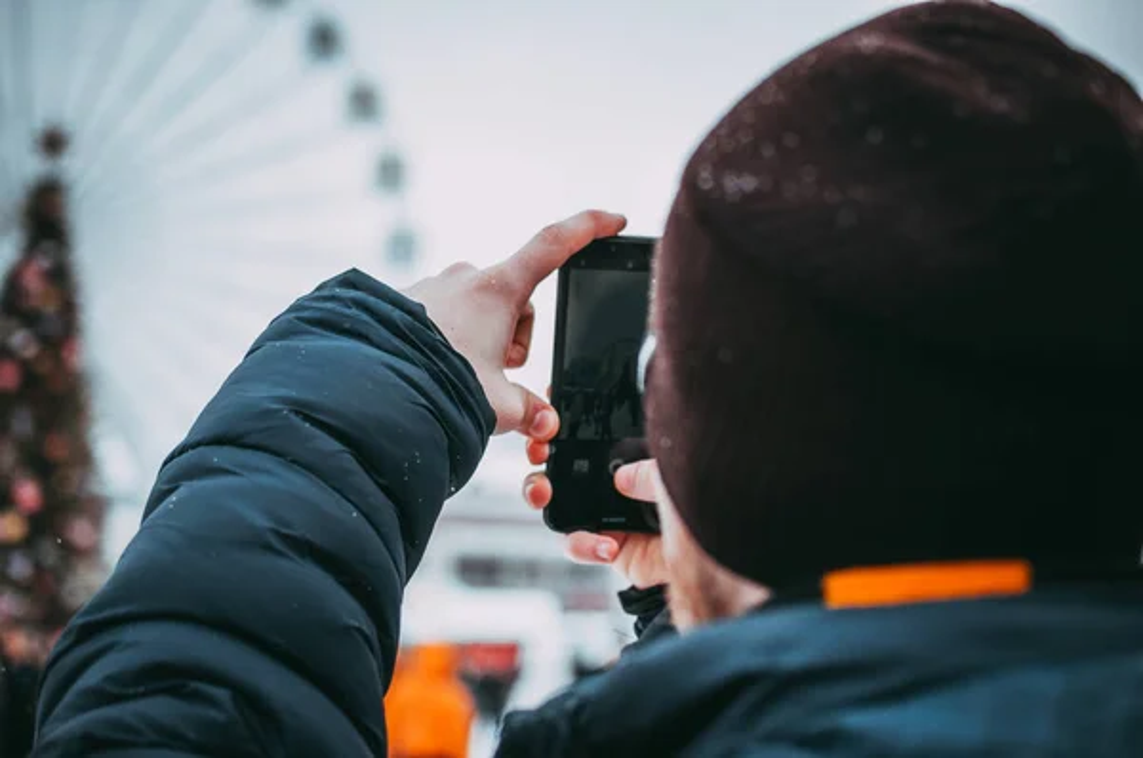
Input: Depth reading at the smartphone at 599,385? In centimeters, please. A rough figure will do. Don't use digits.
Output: Ninety-four centimetres
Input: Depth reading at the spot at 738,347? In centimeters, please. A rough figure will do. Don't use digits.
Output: Sixty centimetres
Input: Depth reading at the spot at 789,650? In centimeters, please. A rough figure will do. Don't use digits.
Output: Fifty-six centimetres
